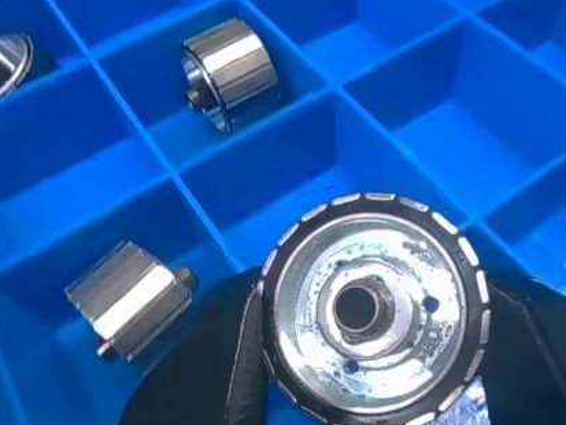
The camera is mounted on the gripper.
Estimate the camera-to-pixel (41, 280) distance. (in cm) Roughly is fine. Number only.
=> 13
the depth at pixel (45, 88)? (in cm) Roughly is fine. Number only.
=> 16
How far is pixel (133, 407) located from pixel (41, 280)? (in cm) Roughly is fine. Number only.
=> 8
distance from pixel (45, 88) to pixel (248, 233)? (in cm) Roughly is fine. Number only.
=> 7
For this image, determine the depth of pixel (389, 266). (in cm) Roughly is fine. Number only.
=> 9
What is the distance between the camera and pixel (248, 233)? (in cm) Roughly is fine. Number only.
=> 16
